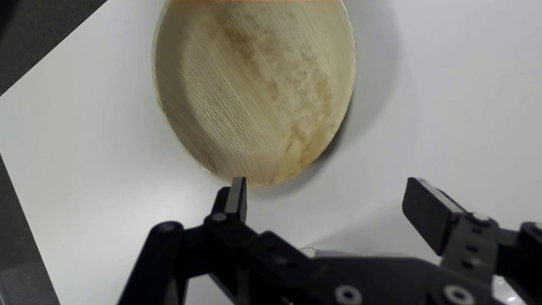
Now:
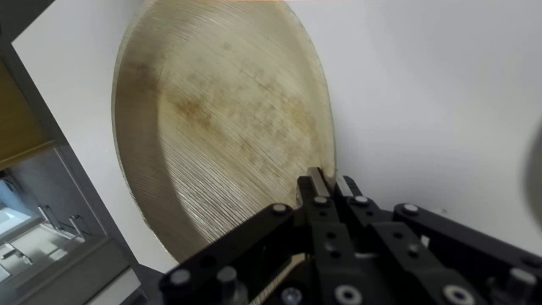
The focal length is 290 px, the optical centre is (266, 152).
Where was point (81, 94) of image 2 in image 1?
[76, 155]
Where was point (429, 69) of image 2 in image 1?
out of view
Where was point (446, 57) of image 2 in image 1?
out of view
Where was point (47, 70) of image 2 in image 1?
[34, 134]
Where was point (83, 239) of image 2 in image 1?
out of view
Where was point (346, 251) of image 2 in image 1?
on the gripper
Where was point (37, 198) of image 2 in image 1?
out of view
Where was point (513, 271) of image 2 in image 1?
on the gripper
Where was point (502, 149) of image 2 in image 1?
out of view
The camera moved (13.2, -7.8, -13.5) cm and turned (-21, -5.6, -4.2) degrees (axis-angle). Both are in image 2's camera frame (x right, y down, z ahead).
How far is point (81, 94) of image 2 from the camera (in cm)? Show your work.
Match in image 1: (76, 155)
Lens distortion: small
Without the rotation = (76, 155) rotated by (21, 5.6, 4.2) degrees = (107, 34)
Disparity in y = 34 − 94 = -60 px
Pixels from centre = 34 − 152 = -118 px
Depth = (focal length × move down − pixels from centre × move ahead) / disparity = (290 × (-7.8) − (-118) × (-13.5)) / (-60) = (-2262 − 1593) / (-60) = -3855 / (-60) = 64.2 cm
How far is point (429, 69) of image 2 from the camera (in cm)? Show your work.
Match in image 1: out of view, so can't triangulate
Depth ≈ 26.6 cm
